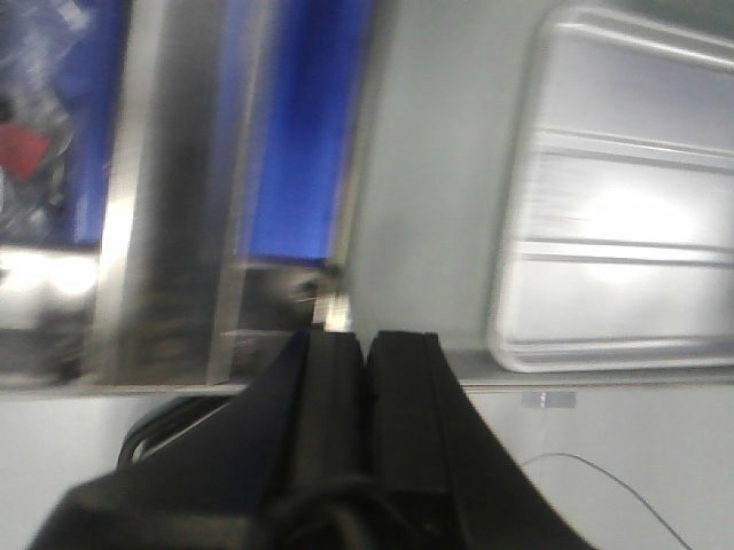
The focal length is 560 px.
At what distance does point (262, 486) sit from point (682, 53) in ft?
0.978

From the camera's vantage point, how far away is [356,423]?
8.8cm

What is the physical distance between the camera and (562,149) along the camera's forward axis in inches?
10.27

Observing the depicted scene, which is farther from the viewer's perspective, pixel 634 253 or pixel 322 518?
pixel 634 253

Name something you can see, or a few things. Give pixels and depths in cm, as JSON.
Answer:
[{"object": "silver tray", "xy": [625, 207], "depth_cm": 27.5}]

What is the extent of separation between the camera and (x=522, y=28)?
0.249 metres

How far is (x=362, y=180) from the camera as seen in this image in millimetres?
243

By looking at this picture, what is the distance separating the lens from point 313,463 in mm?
79

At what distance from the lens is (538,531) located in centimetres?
6.2

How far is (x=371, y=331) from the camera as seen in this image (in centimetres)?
24.9

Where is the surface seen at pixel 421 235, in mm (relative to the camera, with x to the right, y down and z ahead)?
(30, -6, 251)

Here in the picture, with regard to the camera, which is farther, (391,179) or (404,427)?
(391,179)

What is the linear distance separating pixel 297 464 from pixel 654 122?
26.3 centimetres

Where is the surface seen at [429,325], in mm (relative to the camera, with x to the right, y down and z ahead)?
(35, 35, 257)

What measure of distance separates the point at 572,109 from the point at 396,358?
0.201 meters

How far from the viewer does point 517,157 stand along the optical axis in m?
0.259

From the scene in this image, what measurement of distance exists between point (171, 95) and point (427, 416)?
6.33 inches

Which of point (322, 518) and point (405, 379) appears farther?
point (405, 379)
